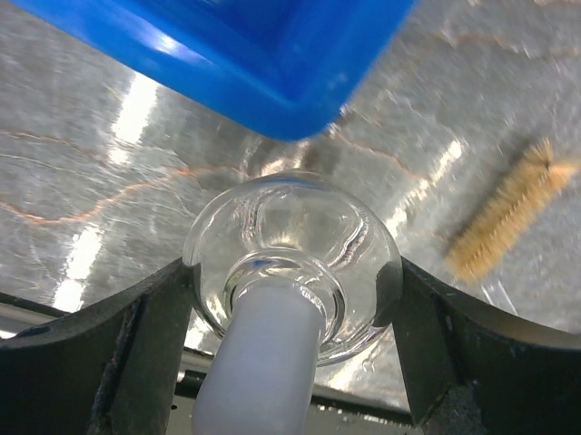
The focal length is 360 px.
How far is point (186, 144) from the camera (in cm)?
17.2
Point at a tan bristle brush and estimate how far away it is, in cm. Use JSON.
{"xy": [537, 178], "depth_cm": 18.7}
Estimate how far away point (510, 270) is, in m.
0.249
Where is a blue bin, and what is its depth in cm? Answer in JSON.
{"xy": [320, 44], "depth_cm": 8.5}
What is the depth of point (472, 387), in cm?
7.8
